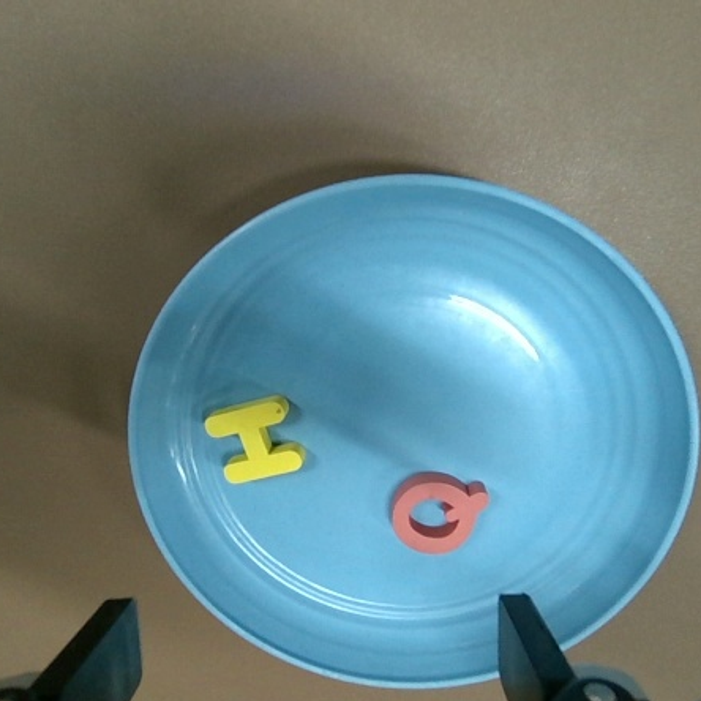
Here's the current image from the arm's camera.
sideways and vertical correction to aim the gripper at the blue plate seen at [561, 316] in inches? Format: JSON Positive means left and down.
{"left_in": -3.2, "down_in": -3.0}

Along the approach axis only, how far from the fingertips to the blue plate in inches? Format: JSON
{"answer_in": 2.2}

